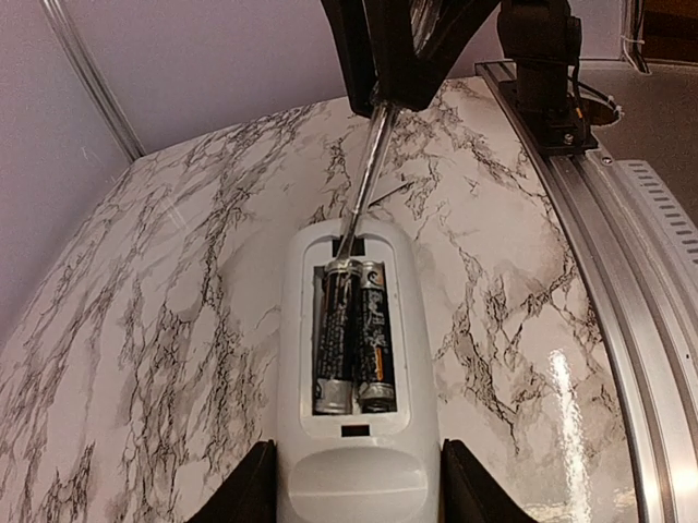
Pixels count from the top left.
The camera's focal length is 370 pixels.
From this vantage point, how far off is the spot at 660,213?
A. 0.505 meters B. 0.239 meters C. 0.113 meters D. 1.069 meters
B.
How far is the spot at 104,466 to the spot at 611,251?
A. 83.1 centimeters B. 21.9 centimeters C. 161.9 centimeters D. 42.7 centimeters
D.
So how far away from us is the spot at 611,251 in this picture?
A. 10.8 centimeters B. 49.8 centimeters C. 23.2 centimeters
C.
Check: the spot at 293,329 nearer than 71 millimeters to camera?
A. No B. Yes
A.
